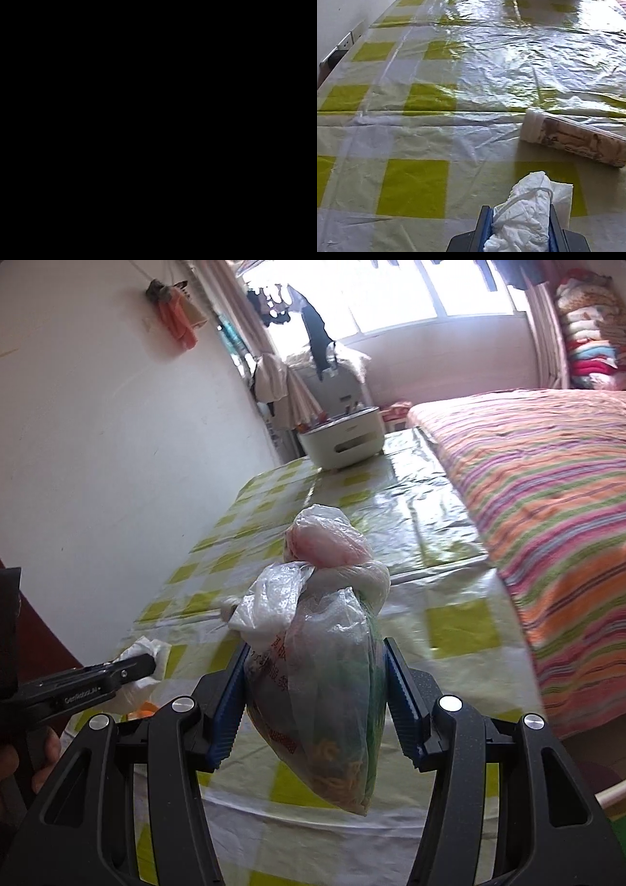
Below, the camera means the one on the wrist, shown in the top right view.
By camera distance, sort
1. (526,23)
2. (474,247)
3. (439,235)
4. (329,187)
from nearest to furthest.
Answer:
(474,247), (439,235), (329,187), (526,23)

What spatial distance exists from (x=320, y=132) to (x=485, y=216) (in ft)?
0.77

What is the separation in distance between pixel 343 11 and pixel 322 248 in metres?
0.67

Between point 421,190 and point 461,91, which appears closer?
point 421,190

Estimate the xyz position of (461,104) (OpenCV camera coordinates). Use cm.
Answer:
(-1.1, -2.3, 28.3)

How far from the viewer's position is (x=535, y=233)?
0.09 metres

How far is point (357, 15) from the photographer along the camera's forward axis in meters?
0.72

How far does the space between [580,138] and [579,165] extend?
2.8 centimetres

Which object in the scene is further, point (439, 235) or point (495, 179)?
point (495, 179)

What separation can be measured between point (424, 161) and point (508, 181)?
0.08 metres

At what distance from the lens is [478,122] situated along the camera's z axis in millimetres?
264

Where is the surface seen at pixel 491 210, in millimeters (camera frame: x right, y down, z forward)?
(8, 37, 110)

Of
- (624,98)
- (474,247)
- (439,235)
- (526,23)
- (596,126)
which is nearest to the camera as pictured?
(474,247)

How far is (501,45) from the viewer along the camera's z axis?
1.244 feet

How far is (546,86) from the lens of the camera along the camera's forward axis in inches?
12.08

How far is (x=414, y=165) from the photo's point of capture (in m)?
0.23

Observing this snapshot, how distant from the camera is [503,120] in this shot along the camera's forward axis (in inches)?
10.44

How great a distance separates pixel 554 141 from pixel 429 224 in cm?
12.6

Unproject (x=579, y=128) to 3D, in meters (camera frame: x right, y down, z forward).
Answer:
(0.094, 0.001, 0.215)

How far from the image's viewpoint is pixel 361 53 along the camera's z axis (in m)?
0.37

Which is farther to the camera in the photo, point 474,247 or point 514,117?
point 514,117

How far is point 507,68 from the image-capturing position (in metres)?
0.33

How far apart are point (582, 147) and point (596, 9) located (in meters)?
0.48
